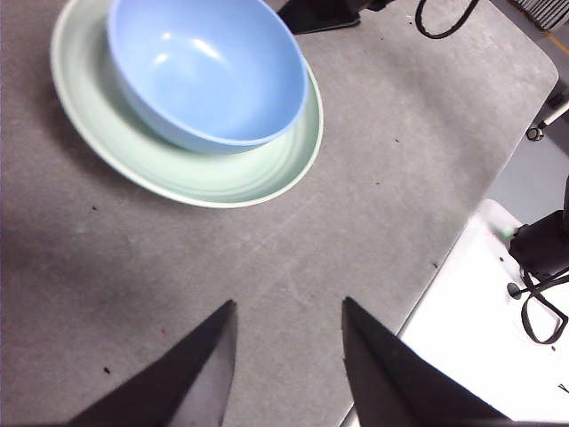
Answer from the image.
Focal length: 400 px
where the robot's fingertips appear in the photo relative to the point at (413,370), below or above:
Above.
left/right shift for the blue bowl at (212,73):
Left 7.3 centimeters.
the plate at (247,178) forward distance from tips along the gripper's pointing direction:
25.4 centimeters.
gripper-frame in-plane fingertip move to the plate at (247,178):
Left 4.1 centimeters, down 2.8 centimeters.
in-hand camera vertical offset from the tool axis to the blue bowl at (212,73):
Up 6.2 centimeters.
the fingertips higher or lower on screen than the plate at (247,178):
Lower.
